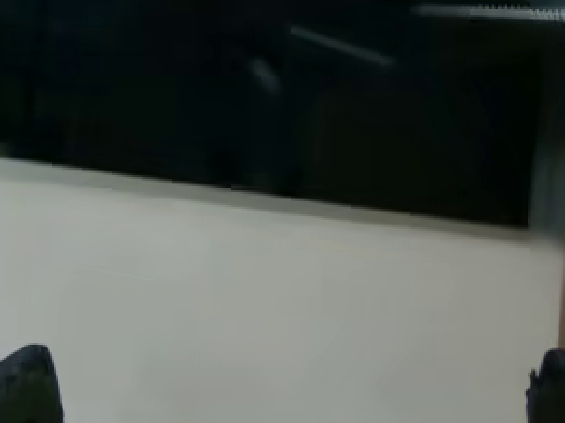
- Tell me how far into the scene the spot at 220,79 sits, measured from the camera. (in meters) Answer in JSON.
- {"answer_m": 0.734}
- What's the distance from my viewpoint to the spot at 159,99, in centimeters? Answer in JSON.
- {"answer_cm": 69.2}
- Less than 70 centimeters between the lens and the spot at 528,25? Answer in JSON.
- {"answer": false}
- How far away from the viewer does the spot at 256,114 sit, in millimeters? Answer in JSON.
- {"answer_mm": 760}
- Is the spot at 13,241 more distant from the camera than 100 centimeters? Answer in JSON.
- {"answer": false}
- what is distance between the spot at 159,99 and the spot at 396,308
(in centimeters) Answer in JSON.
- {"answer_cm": 44.7}
